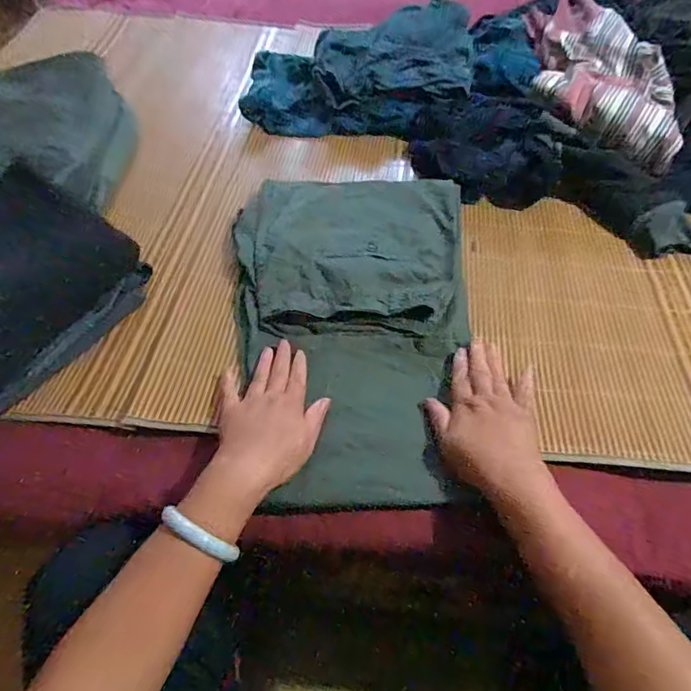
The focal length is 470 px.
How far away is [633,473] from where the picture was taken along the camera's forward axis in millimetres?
469

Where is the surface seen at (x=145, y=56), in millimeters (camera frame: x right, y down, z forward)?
(-379, -547, 909)

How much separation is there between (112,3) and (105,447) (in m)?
1.136

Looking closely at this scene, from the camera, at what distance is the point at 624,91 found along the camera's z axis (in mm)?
698

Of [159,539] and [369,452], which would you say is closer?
[159,539]

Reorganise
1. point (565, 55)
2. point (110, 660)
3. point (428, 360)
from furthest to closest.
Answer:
point (565, 55), point (428, 360), point (110, 660)

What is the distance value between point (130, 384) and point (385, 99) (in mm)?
620

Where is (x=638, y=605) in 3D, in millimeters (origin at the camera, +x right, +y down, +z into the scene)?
(213, 189, 340)

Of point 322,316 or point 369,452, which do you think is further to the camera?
point 322,316

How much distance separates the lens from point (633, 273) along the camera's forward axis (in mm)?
639

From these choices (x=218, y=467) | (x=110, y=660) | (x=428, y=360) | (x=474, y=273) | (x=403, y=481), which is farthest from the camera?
(x=474, y=273)

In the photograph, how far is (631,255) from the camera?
65.9cm

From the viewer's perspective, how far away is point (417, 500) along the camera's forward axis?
1.537 feet

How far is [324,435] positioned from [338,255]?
0.833ft

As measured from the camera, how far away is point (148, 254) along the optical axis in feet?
2.118

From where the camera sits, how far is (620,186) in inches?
27.89

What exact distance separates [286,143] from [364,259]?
1.088ft

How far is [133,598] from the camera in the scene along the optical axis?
1.187ft

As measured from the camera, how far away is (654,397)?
527 millimetres

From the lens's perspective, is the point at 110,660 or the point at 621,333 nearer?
the point at 110,660

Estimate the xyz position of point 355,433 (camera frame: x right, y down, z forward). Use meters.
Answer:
(0.011, 0.093, 0.499)

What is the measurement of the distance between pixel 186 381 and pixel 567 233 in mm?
564

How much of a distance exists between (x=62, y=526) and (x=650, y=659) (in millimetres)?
495
